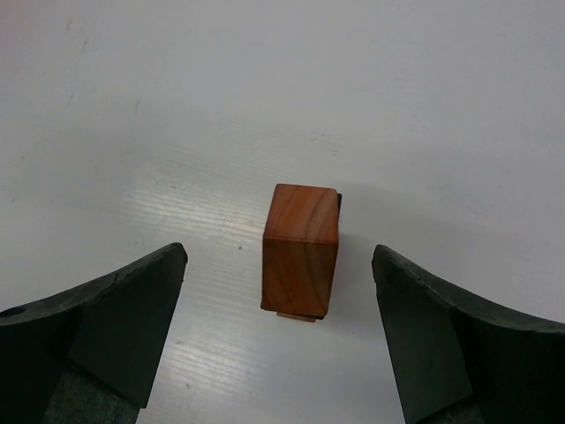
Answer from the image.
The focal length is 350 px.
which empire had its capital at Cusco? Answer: The Inca Empire
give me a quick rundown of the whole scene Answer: A reddish-brown wooden block sits on a plain whitish surface, with edges of something else showing beneath it. Two black gripper fingers come in from the lower left and lower right, on either side of it. The rest of the surface is mostly empty.
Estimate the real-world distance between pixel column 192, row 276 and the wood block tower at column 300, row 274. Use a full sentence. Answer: The real-world distance between pixel column 192, row 276 and the wood block tower at column 300, row 274 is approximately 15.8 cm.
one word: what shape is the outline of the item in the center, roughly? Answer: Rectangular
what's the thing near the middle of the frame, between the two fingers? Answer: It's a reddish-brown wooden block, with what looks like more wood just under it.
